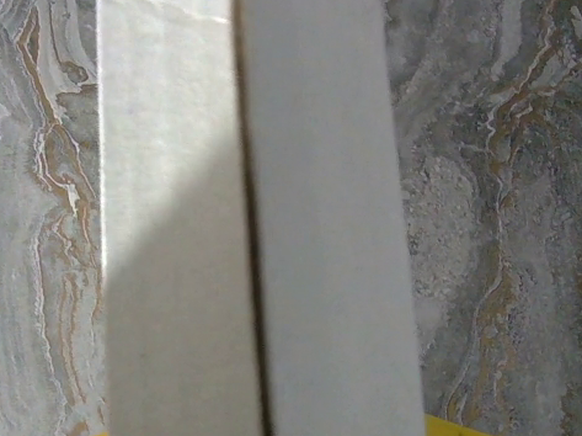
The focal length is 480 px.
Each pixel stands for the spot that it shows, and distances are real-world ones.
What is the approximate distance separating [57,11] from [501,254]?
7.79 inches

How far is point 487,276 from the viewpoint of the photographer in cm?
19.9

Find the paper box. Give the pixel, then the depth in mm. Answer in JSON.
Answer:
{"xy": [260, 256], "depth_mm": 55}

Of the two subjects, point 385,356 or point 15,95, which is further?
point 15,95

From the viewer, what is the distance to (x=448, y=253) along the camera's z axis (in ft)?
0.644

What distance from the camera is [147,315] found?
0.169ft

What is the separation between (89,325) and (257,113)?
130 mm

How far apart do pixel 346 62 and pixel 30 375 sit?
0.485 feet

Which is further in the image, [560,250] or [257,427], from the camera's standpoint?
[560,250]

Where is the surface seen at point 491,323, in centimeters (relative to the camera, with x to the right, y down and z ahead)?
(8.1, 4.3, 19.5)

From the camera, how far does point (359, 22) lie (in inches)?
2.52

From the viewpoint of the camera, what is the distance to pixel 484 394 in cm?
18.8

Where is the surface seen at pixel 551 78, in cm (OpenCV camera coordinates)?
(11.8, -6.3, 22.5)

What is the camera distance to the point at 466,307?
0.194 metres

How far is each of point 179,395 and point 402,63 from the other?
18.8 cm

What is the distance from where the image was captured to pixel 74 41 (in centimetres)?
17.7

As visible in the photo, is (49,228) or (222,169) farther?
(49,228)

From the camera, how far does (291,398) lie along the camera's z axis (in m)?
0.052
